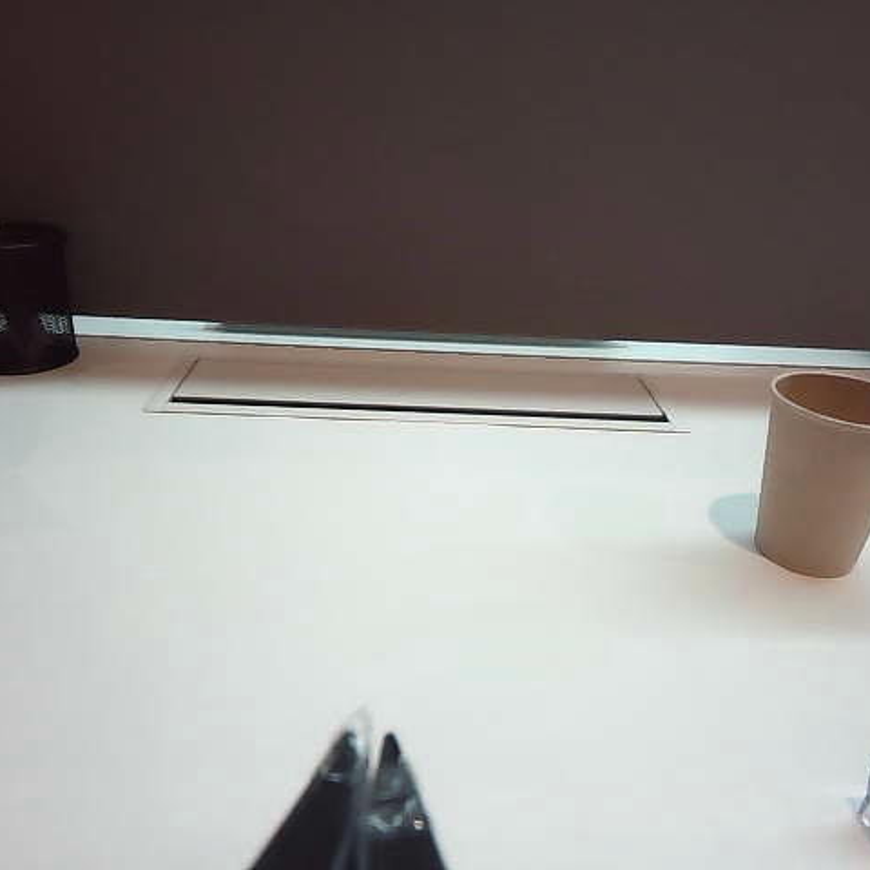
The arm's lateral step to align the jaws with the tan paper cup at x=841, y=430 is 8 in to the right.
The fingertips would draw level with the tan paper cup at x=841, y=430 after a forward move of 11 in.
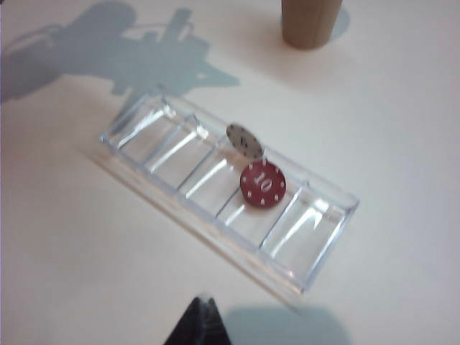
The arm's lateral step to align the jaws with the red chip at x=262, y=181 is 1 in to the right.
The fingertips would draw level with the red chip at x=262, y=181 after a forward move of 6 in.
